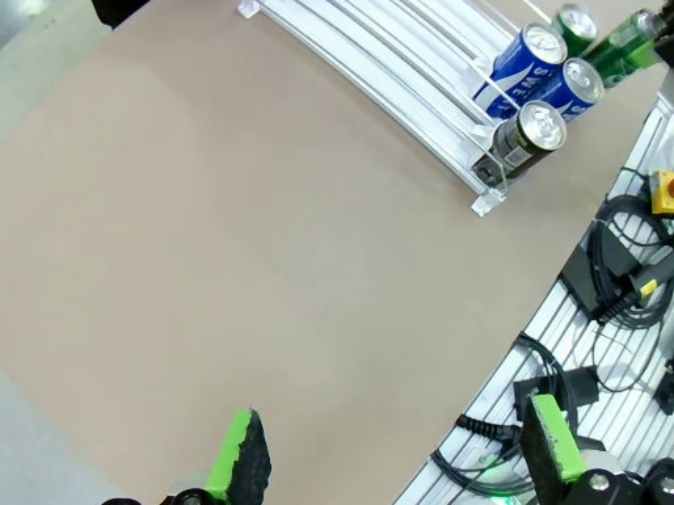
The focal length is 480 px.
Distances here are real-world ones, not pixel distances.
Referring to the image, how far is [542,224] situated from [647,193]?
398mm

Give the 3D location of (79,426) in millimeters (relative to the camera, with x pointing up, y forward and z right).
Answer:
(-171, 410, -263)

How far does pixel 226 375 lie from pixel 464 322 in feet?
0.834

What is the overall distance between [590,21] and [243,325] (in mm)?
495

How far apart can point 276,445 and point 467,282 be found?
263mm

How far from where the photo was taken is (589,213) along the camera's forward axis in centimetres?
54.7

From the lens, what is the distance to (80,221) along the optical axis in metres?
0.447

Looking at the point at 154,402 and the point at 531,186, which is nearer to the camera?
the point at 154,402

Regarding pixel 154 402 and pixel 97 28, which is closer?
pixel 154 402

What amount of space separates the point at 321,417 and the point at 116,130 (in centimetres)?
37.3

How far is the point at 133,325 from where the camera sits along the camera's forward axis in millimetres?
438

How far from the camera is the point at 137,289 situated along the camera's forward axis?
44.5cm

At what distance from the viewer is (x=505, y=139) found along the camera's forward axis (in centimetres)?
43.8

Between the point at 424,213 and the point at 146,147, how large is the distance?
0.306 meters

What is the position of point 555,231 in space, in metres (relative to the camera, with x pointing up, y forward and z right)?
(0.028, 0.532, 0.262)

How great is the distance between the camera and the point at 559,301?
67.6 centimetres

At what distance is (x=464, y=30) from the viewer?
556mm

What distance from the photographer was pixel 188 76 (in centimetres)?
49.2

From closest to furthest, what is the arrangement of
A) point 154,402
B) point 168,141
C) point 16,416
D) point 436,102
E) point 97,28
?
point 154,402 < point 168,141 < point 436,102 < point 16,416 < point 97,28

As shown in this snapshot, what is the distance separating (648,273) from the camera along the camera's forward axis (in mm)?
663

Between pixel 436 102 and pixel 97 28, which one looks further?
pixel 97 28

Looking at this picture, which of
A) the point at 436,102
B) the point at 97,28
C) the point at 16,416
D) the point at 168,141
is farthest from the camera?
the point at 97,28

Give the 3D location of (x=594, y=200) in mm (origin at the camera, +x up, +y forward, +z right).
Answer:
(72, 552, 332)
